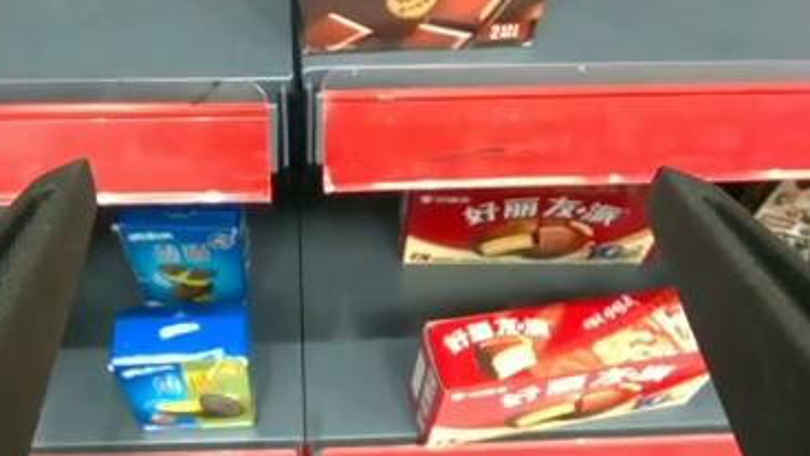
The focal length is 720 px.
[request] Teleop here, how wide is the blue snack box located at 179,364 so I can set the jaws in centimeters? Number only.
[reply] 9.5
